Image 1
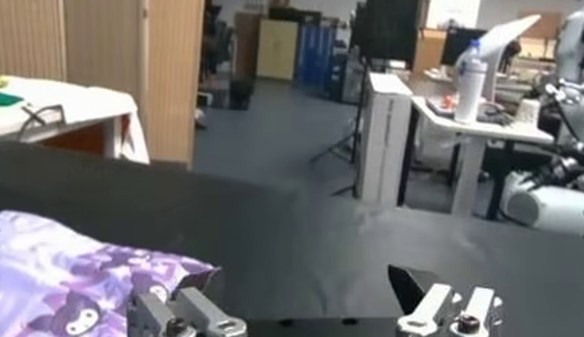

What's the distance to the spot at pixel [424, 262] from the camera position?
about 1.8 ft
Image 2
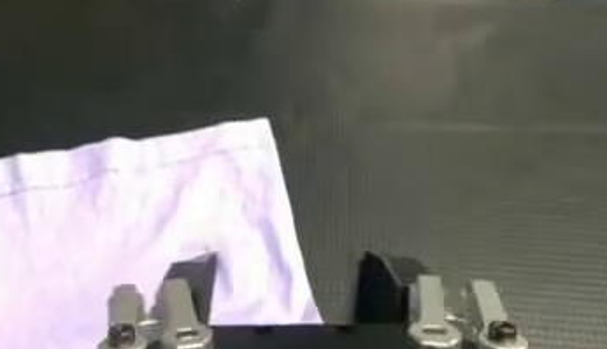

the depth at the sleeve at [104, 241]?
about 0.8 ft
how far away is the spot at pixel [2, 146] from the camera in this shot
about 0.9 ft
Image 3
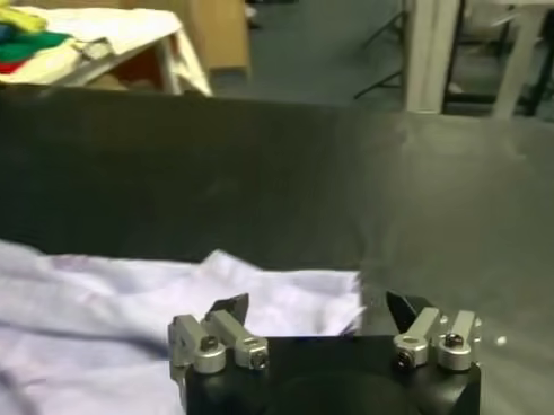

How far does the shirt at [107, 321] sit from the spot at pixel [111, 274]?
about 0.2 ft
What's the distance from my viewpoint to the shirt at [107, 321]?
about 1.0 ft
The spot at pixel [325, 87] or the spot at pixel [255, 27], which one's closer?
the spot at pixel [325, 87]
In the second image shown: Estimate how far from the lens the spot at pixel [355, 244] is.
about 0.8 ft
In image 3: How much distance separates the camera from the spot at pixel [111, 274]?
about 1.1 ft
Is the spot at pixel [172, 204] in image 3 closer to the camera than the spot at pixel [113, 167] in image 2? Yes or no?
no
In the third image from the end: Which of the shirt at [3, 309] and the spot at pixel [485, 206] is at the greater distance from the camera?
the spot at pixel [485, 206]
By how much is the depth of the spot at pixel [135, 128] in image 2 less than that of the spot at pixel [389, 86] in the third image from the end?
3.8 ft
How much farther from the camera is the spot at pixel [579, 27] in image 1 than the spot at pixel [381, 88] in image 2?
7.1 ft
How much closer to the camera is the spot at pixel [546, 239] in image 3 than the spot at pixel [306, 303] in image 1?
0.3 ft
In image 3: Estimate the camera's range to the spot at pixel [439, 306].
about 1.0 ft
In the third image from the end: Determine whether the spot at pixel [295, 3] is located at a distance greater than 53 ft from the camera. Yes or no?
no
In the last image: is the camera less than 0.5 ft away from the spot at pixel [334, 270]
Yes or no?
no
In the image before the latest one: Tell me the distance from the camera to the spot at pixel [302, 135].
about 0.9 ft
